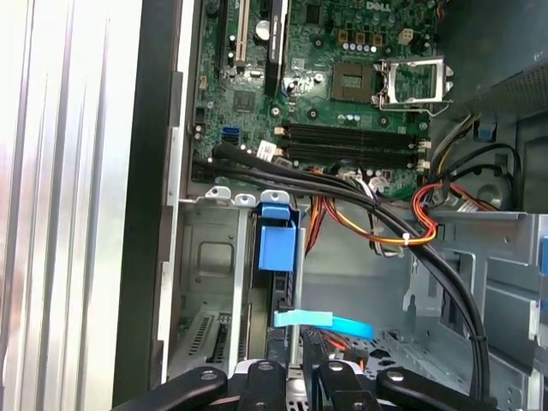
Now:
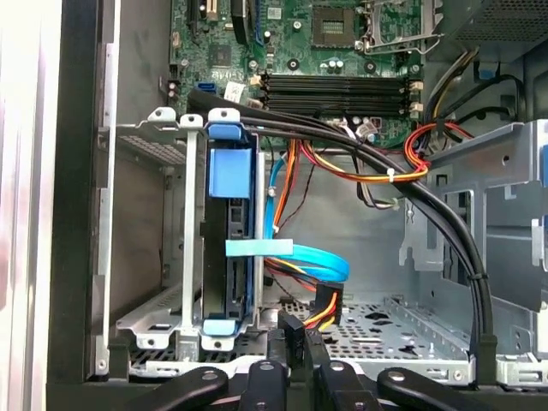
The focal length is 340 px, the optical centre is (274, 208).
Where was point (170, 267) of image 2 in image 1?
[186, 298]
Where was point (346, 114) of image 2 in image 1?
[360, 165]
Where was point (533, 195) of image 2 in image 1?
[532, 277]
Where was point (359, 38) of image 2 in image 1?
[375, 94]
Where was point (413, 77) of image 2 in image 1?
[422, 134]
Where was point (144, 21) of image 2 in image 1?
hidden
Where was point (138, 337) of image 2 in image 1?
hidden
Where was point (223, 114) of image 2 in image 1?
[274, 195]
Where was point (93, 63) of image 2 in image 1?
[162, 149]
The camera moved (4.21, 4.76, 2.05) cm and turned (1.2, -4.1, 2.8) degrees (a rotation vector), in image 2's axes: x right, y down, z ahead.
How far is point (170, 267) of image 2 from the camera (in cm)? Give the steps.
Same point in image 1: (186, 298)
Lens distortion: small
Without the rotation = (186, 298) rotated by (-1.2, 4.1, -2.8) degrees = (216, 308)
Shift in x = 216 - 170 = 46 px
Pixels from centre = 216 - 274 = -58 px
Depth = (focal length × move right - pixels from centre × move ahead) / shift = (340 × 4.21 - (-58) × 2.05) / 46 = (1431.4 - (-118.9)) / 46 = 1550.3 / 46 = 33.7 cm
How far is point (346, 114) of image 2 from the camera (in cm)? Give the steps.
Same point in image 1: (360, 165)
Lens distortion: small
Without the rotation = (360, 165) rotated by (-1.2, 4.1, -2.8) degrees = (384, 167)
Shift in y = 167 - 114 = 53 px
Pixels from centre = 167 - 208 = -41 px
Depth = (focal length × move down - pixels from centre × move ahead) / shift = (340 × 4.76 - (-41) × 2.05) / 53 = (1618.4 - (-84.05)) / 53 = 1702.45 / 53 = 32.1 cm
